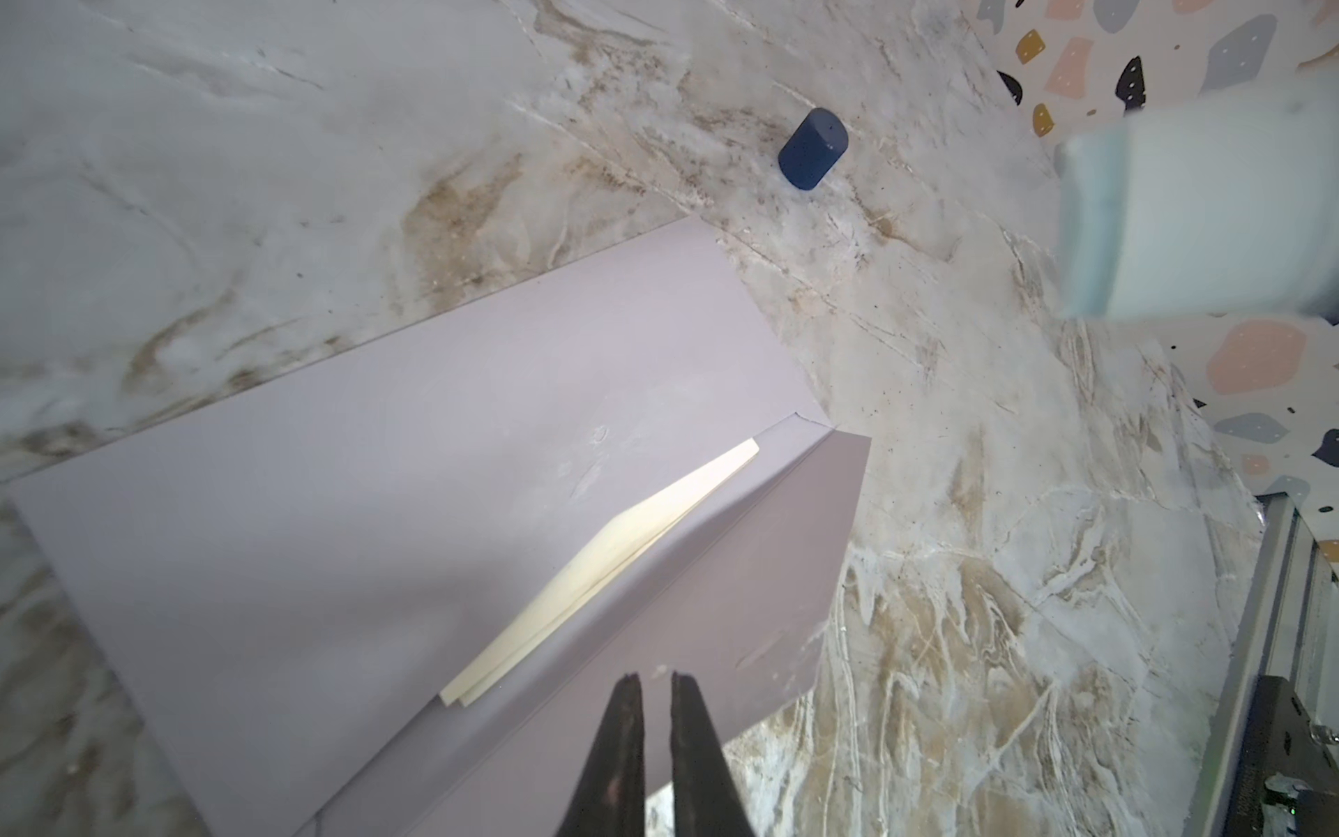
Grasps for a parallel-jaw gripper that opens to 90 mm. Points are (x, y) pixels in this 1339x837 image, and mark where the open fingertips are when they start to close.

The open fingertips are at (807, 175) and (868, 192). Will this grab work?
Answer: No

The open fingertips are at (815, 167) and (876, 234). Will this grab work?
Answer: No

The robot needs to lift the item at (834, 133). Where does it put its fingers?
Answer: [[772, 125], [835, 195]]

